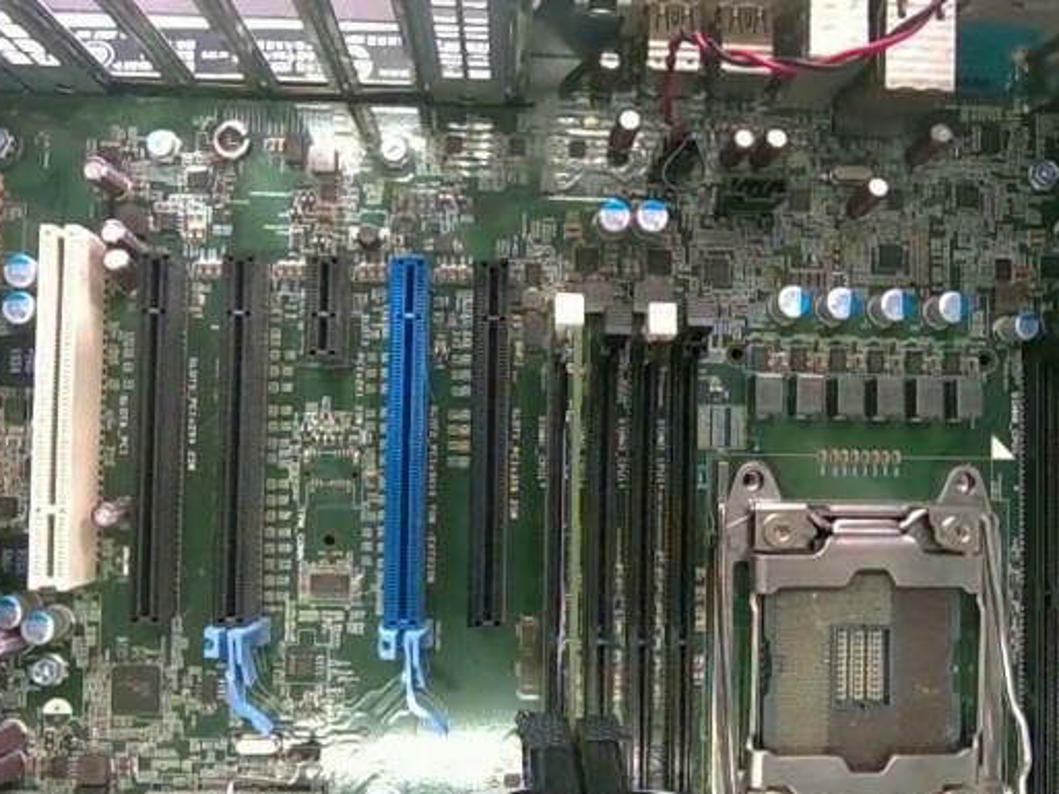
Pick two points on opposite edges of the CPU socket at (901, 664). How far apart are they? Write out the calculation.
Physical size ≈ 7.8 cm
Edges: (710, 661), (1011, 667)
Size in pixels = sqrt((1011 - 710)^2 + (667 - 661)^2) = 301 px
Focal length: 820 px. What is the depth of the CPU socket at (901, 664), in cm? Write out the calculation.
Depth = focal length * physical size / size in pixels = 820 * 7.8 / 301 = 21.2 cm
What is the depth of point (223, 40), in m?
0.182
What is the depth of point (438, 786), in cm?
20.4
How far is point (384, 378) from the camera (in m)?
0.207
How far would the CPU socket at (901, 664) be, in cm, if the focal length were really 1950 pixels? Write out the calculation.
Depth = focal length * physical size / size in pixels = 1950 * 7.8 / 301 = 50.5 cm
